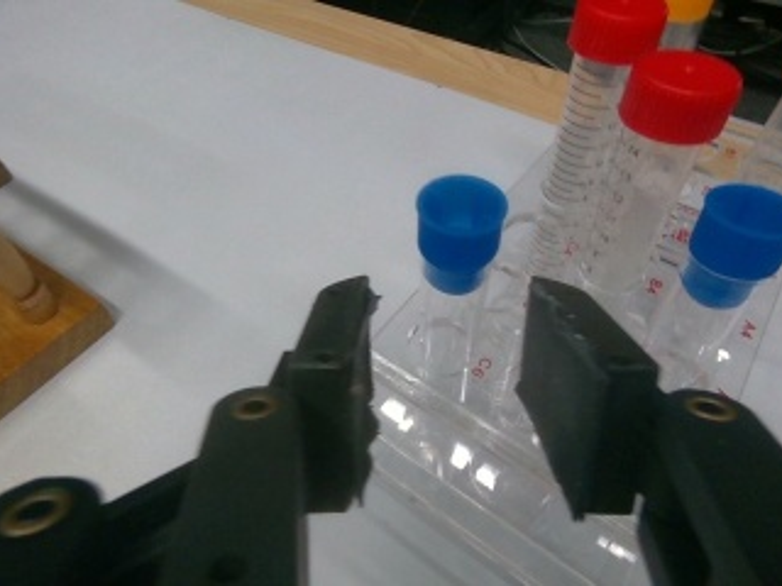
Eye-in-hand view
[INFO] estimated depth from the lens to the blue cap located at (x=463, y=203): 97 millimeters
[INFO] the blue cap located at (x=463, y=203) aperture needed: 14 millimeters
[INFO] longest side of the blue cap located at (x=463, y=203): 22 millimeters
